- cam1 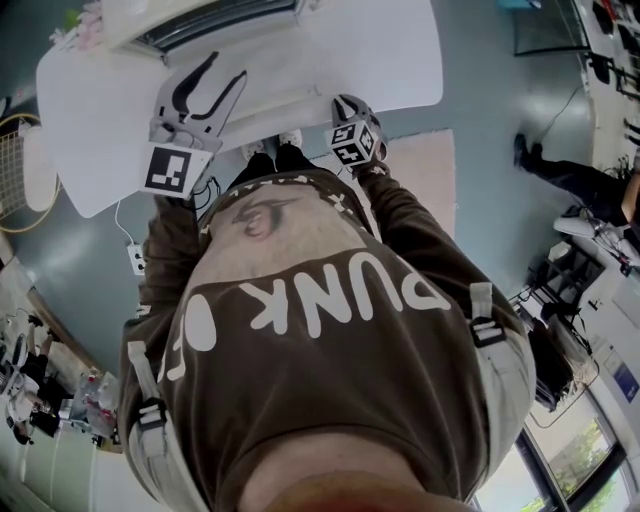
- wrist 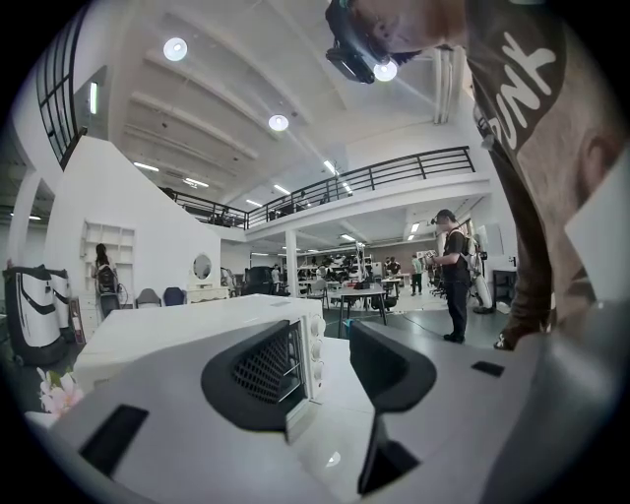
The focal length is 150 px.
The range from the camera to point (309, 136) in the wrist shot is 376 centimetres.
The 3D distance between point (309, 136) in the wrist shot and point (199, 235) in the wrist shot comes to 405 centimetres.
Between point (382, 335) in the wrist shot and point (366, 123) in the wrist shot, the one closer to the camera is point (382, 335) in the wrist shot.
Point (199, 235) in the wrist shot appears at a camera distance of 292 centimetres.
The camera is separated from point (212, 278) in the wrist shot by 307 centimetres.
